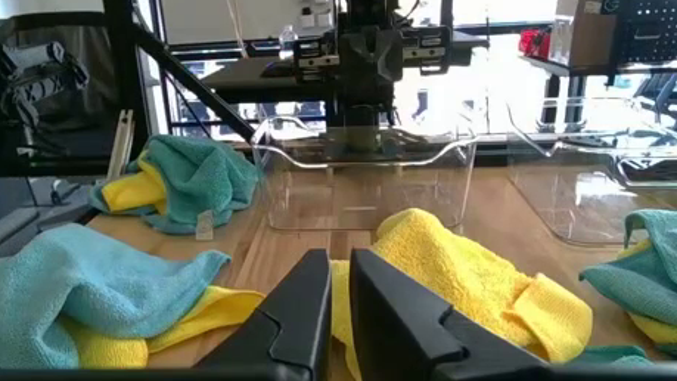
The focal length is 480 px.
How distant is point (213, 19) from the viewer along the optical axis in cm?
287.2

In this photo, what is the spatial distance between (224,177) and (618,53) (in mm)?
2323

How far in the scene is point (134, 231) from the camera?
566 mm

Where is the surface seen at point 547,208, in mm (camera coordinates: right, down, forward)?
(236, 21, 563)

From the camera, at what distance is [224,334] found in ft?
1.26

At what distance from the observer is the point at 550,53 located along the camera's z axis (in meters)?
2.71

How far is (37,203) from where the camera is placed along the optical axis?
2861mm

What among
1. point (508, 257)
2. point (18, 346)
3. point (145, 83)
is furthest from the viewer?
point (145, 83)

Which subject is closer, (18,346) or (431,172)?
(18,346)

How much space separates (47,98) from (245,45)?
2168 millimetres

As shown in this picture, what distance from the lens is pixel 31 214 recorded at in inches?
106.53

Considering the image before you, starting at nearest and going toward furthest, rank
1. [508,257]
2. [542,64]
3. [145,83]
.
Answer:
[508,257], [145,83], [542,64]

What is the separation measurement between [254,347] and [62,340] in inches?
12.29

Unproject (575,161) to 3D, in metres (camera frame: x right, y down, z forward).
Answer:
(0.247, -0.030, 0.520)

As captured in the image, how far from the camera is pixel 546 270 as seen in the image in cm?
47.2

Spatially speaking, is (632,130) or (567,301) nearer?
(567,301)

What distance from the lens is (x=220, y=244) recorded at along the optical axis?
53.5cm

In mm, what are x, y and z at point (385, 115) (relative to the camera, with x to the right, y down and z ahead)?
(56, -91, 592)

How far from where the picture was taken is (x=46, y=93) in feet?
2.64

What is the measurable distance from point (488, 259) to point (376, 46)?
11.34 inches

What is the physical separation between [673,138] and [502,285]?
13.75 inches

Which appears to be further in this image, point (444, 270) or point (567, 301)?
point (567, 301)

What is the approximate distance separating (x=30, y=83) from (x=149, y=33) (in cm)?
26.2
